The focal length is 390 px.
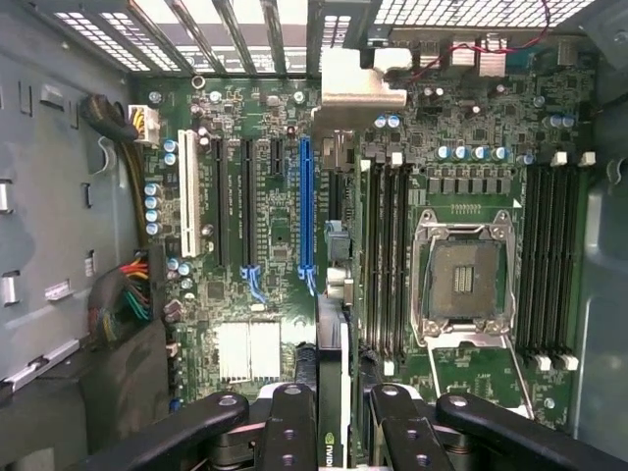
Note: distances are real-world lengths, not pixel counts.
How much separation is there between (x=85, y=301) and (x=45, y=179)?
71mm

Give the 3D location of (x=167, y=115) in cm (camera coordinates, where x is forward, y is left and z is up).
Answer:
(26.7, 10.1, 8.7)

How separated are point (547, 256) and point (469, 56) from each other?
153mm

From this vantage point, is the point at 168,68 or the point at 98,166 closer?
the point at 98,166

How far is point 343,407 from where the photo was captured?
12.5cm

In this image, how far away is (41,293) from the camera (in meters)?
0.18

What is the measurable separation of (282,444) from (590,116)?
31.1cm

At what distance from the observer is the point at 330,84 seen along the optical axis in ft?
0.36

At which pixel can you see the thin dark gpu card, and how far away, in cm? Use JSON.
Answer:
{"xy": [334, 389], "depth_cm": 12.6}

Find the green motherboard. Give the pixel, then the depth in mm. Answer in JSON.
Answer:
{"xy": [274, 246], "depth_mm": 279}

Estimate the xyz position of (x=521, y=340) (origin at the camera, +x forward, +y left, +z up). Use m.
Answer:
(0.287, -0.156, -0.075)

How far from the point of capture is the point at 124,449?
3.06 inches

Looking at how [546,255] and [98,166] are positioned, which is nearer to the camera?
[98,166]

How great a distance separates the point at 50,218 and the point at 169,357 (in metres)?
0.14

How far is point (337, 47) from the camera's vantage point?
0.697 feet

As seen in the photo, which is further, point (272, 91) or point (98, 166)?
point (272, 91)

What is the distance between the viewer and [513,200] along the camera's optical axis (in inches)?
11.01

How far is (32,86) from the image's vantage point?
0.567ft

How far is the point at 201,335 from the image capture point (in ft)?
0.94
